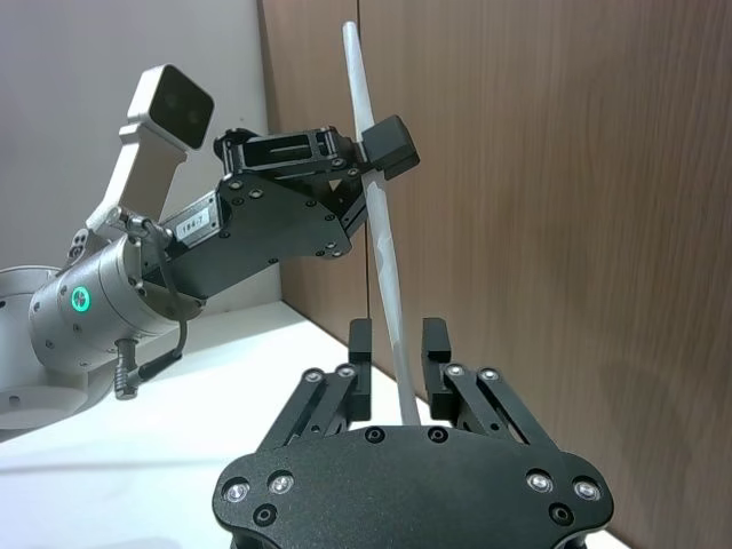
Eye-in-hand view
Depth estimate for the point at column 273, row 50, please.

About 79.2 cm.

need distance the point at column 98, row 96 to the point at column 699, row 424

About 88.5 cm.

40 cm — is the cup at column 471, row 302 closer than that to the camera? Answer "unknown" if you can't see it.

unknown

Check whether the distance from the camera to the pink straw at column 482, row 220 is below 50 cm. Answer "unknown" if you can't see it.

unknown

